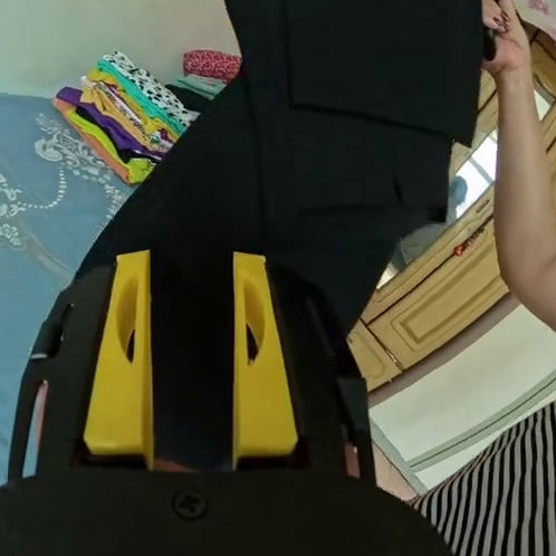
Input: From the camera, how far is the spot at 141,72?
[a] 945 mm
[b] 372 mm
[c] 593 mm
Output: a
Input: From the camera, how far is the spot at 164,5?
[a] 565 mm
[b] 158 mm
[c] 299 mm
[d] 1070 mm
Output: d
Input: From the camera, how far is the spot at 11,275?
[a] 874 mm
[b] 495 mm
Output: b
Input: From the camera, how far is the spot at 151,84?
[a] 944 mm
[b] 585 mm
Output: a
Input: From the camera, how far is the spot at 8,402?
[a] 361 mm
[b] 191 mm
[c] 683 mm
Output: a
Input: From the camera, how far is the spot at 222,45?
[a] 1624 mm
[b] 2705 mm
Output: a
